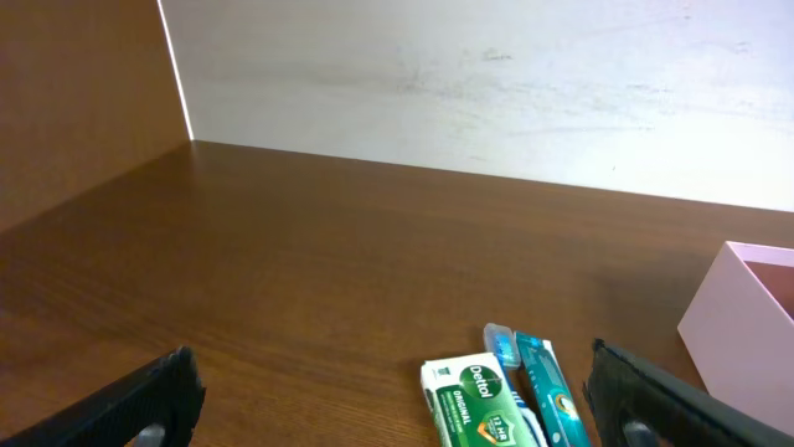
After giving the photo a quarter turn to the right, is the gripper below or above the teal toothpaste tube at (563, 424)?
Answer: Above
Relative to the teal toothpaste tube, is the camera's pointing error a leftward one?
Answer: Yes
